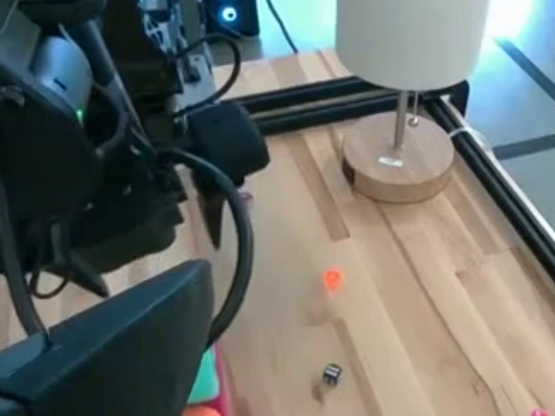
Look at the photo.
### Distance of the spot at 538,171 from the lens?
1876 mm from the camera.

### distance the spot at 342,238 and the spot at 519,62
My estimate is 2128 mm.

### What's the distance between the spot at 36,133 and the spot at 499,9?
Somewhere around 2947 mm.

